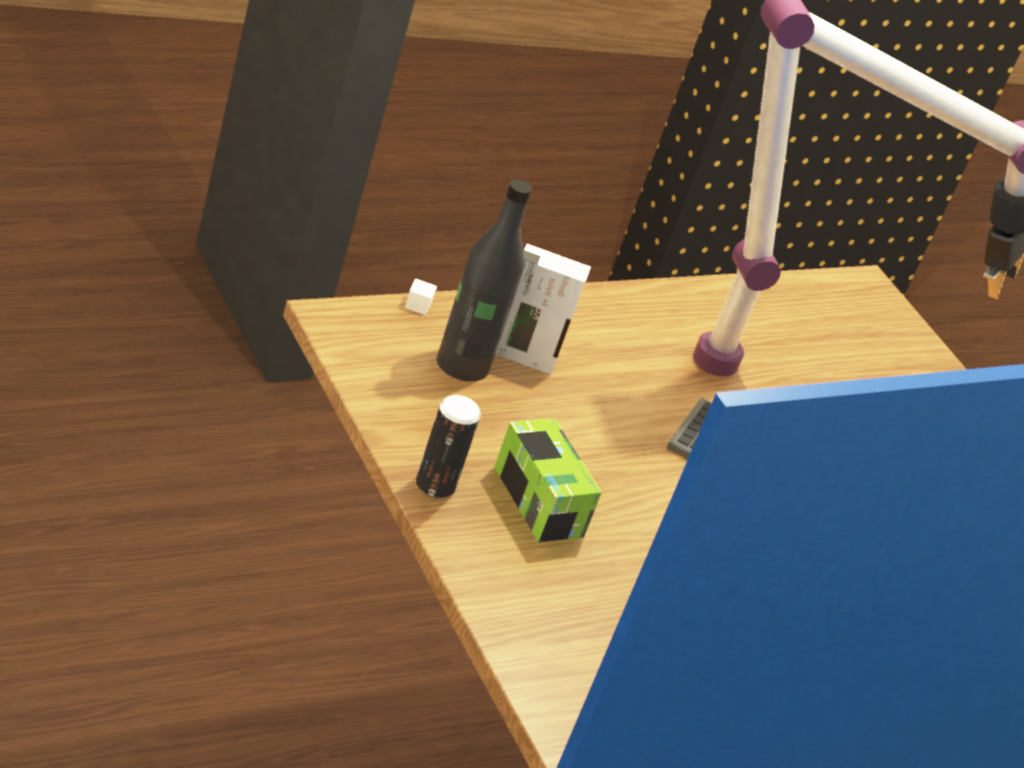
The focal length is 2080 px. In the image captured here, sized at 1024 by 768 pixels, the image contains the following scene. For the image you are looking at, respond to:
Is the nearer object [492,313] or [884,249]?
[492,313]

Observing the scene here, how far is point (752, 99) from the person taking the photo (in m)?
4.369

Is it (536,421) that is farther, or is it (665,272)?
(665,272)

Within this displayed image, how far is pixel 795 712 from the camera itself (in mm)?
2396

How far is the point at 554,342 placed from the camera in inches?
113.34

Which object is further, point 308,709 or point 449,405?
point 308,709

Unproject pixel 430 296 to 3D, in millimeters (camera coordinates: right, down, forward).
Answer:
(-114, -123, 2923)

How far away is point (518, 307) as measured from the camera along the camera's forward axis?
285.9 centimetres

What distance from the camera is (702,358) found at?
300.9 cm

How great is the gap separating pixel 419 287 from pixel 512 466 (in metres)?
0.377

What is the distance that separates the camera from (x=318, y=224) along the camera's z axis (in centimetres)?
395.7

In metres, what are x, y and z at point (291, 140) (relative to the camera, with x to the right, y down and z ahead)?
(-0.422, -0.466, 3.981)

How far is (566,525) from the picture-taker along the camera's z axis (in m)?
2.628

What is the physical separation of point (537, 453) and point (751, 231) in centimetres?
48.6

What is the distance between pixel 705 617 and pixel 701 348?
2.883ft

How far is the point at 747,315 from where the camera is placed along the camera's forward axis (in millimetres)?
2970
